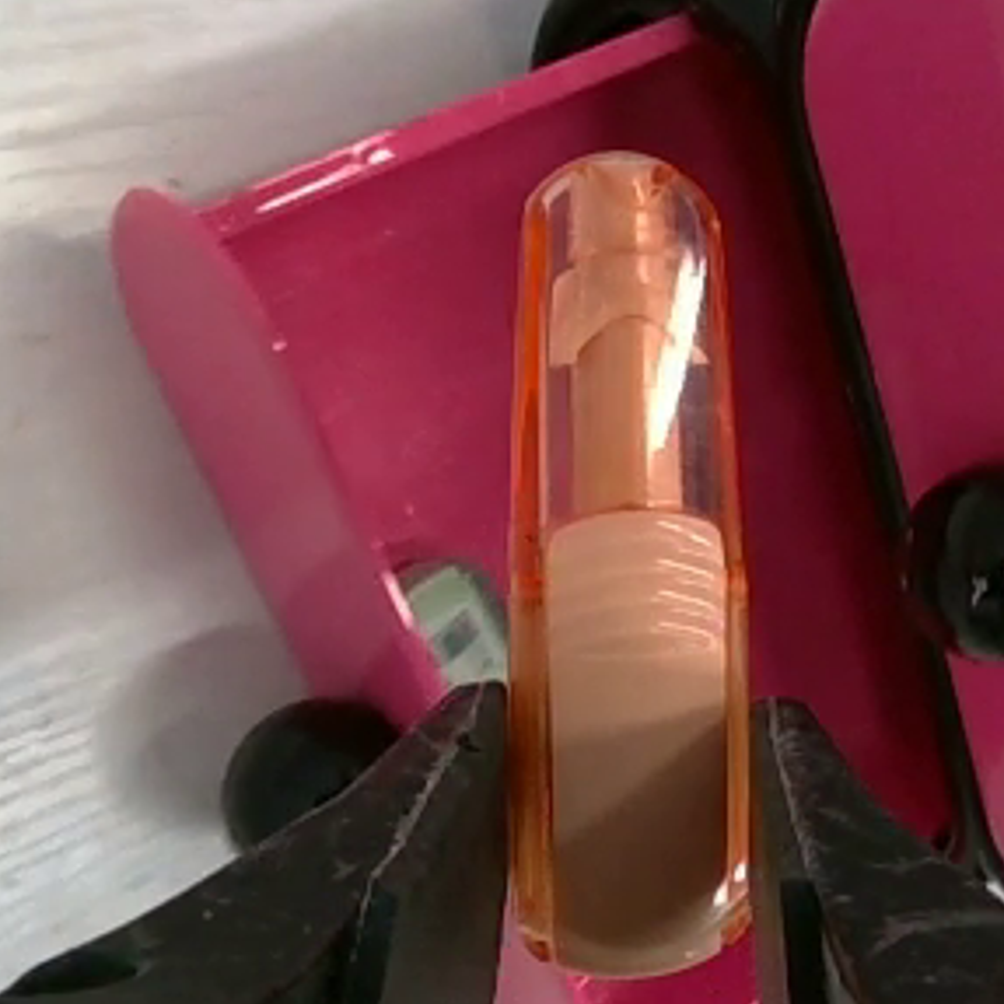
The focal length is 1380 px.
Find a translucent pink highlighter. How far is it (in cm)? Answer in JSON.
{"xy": [631, 802], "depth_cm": 13.8}
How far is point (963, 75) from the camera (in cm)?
19.0
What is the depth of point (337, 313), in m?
0.22
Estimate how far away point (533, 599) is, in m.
0.14
